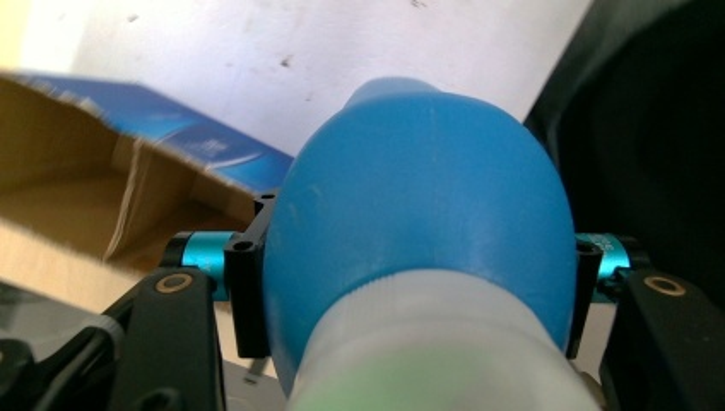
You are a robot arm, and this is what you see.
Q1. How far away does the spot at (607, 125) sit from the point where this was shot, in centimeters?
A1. 41.8 centimeters

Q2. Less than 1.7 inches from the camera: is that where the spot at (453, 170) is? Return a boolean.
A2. false

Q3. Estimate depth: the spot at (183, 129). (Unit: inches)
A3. 11.7 inches

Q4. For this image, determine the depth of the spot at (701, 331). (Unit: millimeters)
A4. 66 millimeters

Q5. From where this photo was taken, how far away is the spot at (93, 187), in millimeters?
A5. 342 millimeters

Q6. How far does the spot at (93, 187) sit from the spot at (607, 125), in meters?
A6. 0.541 meters

